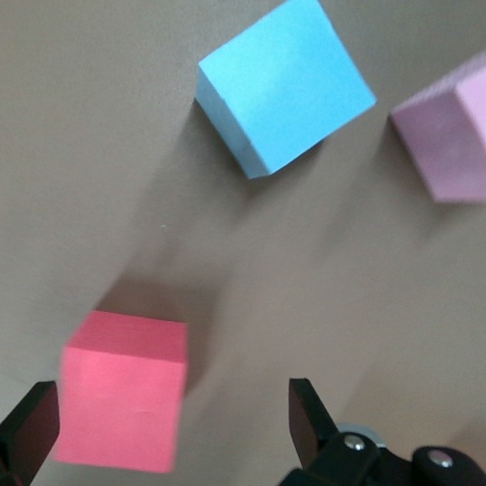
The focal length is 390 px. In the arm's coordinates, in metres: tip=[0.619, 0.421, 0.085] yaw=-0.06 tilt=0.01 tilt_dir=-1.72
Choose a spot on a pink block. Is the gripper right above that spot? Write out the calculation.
Pink block: pixel (466, 132)
Where the gripper would land: (177, 353)
Offset right in the picture ≈ 0.145 m
Offset up in the picture ≈ 0.110 m
Picture right, in the arm's axes = (cos(yaw), sin(yaw)) = (cos(-0.06), sin(-0.06)) = (0.998, -0.060)
Picture up, in the arm's axes = (-sin(yaw), cos(yaw)) = (0.060, 0.998)
Move = offset right * picture right + offset up * picture up = 0.145 * (0.998, -0.060) + 0.110 * (0.060, 0.998) = (0.151, 0.101) m
Target = tip + move = (0.619, 0.421) + (0.151, 0.101) = (0.770, 0.522) m
Length of the move = sqrt(0.151^2 + 0.101^2) = 0.182 m
Lined up (within 0.02 m)? 0.182 >= 0.02, so no
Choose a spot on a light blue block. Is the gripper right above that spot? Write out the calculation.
Light blue block: pixel (289, 86)
Where the gripper would land: (177, 353)
Offset right in the picture ≈ 0.052 m
Offset up in the picture ≈ 0.127 m
Picture right, in the arm's axes = (cos(yaw), sin(yaw)) = (cos(-0.06), sin(-0.06)) = (0.998, -0.060)
Picture up, in the arm's axes = (-sin(yaw), cos(yaw)) = (0.060, 0.998)
Move = offset right * picture right + offset up * picture up = 0.052 * (0.998, -0.060) + 0.127 * (0.060, 0.998) = (0.060, 0.124) m
Target = tip + move = (0.619, 0.421) + (0.060, 0.124) = (0.679, 0.545) m
Length of the move = sqrt(0.060^2 + 0.124^2) = 0.138 m
Lined up (within 0.02 m)? 0.138 >= 0.02, so no
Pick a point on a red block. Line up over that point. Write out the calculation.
Red block: pixel (125, 405)
Where the gripper would land: (177, 353)
Offset right in the picture ≈ -0.027 m
Offset up in the picture ≈ -0.023 m
Picture right, in the arm's axes = (cos(yaw), sin(yaw)) = (cos(-0.06), sin(-0.06)) = (0.998, -0.060)
Picture up, in the arm's axes = (-sin(yaw), cos(yaw)) = (0.060, 0.998)
Move = offset right * picture right + offset up * picture up = -0.027 * (0.998, -0.060) + (-0.023) * (0.060, 0.998) = (-0.028, -0.021) m
Target = tip + move = (0.619, 0.421) + (-0.028, -0.021) = (0.591, 0.400) m
Length of the move = sqrt((-0.028)^2 + (-0.021)^2) = 0.035 m
Lined up before the move (within 0.02 m)? 0.035 >= 0.02, so no
